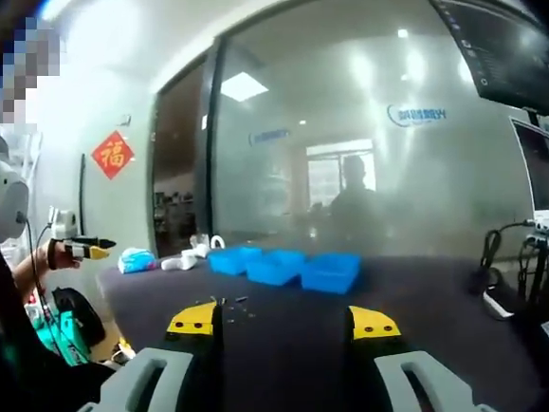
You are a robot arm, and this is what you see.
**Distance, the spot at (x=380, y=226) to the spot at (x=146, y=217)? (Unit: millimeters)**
1848

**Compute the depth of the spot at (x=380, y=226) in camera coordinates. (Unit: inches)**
25.6

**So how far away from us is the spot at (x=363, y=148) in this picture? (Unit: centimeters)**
67.2

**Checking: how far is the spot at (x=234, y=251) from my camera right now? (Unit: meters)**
0.731

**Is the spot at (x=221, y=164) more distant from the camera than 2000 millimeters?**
No.

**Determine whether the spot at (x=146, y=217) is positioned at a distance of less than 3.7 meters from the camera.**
Yes.

